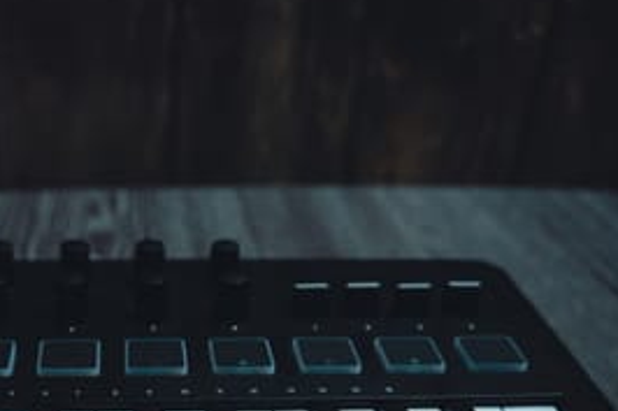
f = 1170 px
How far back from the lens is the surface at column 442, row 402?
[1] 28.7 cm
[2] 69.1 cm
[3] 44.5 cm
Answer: 3
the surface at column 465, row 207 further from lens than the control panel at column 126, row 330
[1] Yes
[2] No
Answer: 1
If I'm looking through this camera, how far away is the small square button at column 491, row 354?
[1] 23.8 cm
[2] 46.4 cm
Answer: 2
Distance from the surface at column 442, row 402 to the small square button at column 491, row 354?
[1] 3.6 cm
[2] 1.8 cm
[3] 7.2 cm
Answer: 1
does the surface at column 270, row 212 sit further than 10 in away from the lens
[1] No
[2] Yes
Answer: 2
